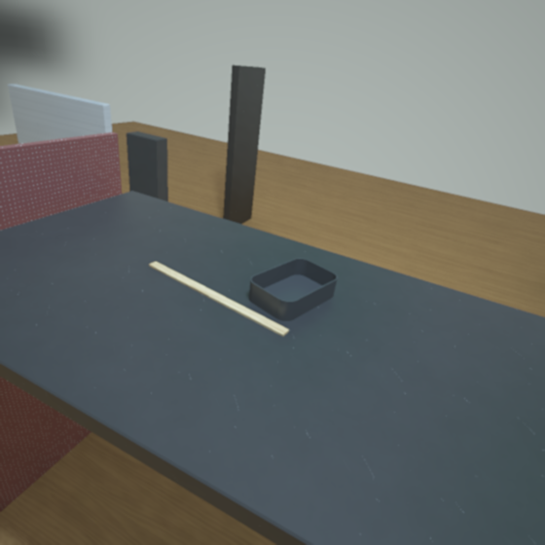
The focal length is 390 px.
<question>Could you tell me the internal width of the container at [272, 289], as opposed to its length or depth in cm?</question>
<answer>9 cm.</answer>
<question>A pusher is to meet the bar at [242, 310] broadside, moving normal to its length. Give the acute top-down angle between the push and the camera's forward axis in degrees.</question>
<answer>35 degrees.</answer>
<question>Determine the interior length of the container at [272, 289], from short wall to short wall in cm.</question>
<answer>14 cm.</answer>
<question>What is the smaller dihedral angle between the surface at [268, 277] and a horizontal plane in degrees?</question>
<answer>90 degrees.</answer>
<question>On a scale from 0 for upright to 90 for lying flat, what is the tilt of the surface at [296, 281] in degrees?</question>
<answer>90 degrees.</answer>
